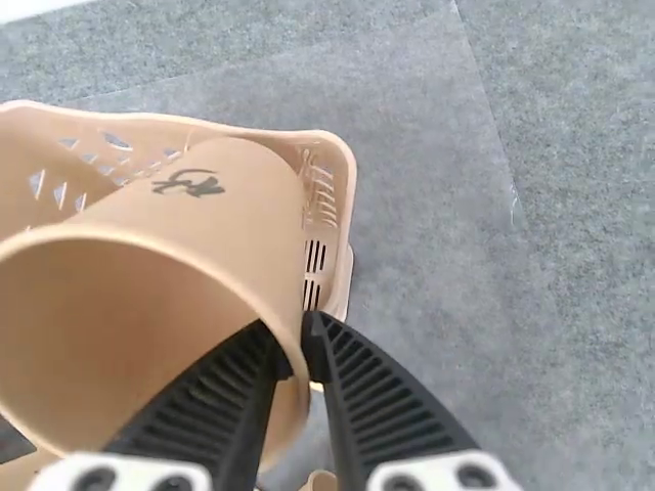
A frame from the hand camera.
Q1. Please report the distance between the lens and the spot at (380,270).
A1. 32.5cm

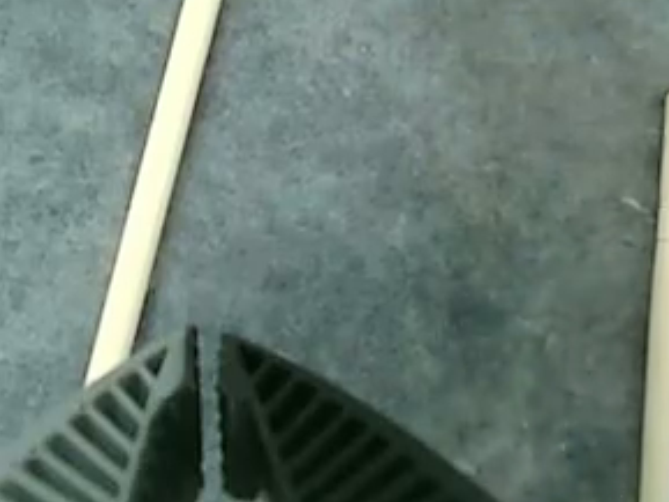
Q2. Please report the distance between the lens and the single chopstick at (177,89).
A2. 16.1cm

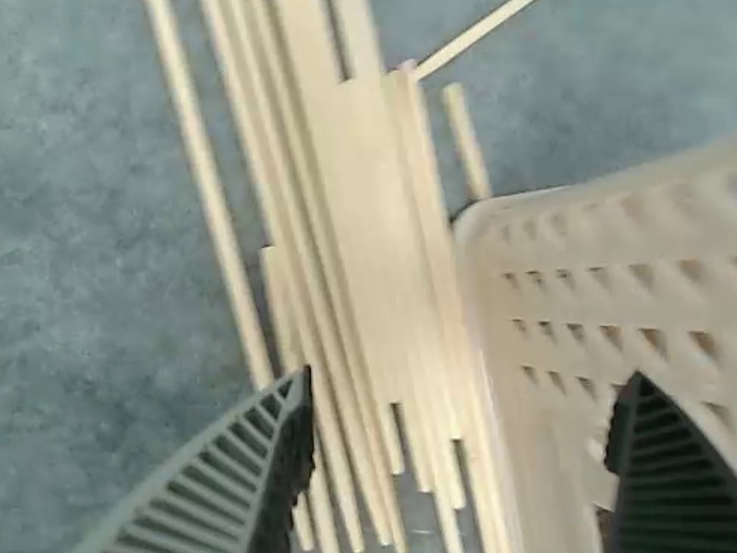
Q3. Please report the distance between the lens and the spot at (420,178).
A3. 24.9cm

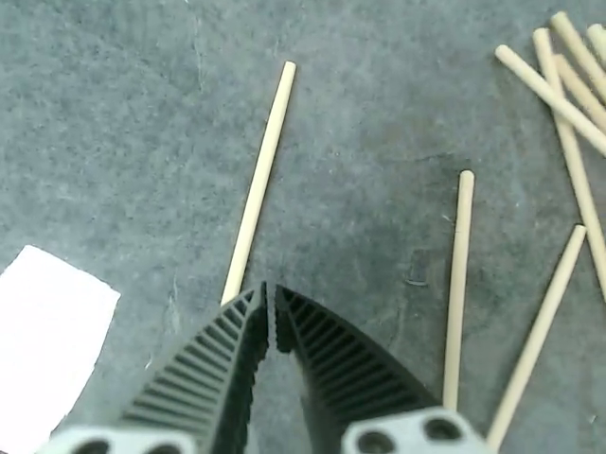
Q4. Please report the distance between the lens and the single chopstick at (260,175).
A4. 16.5cm

